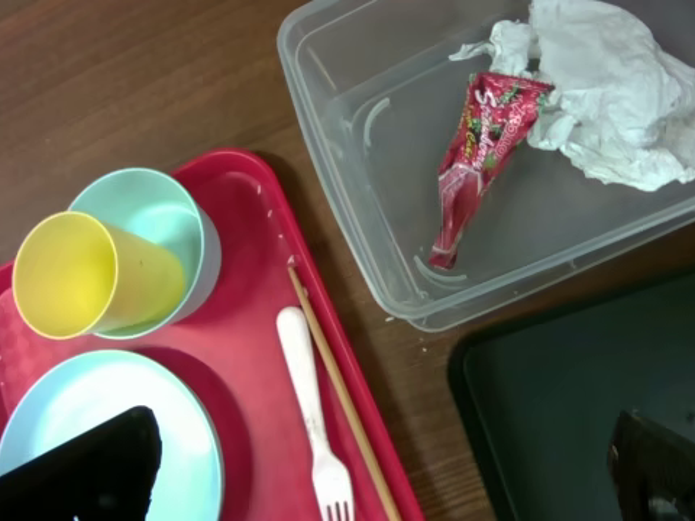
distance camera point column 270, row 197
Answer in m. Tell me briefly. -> Point column 270, row 197 lies at roughly 0.359 m from the camera.
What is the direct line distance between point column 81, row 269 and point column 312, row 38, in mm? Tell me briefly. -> From point column 81, row 269 to point column 312, row 38 it is 215 mm.
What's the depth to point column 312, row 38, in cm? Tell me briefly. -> The z-distance from the camera to point column 312, row 38 is 27.4 cm.
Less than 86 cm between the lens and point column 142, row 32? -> yep
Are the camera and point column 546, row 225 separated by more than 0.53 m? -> nope
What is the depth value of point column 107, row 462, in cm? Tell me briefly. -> Along the camera's viewing axis, point column 107, row 462 is 8.1 cm out.
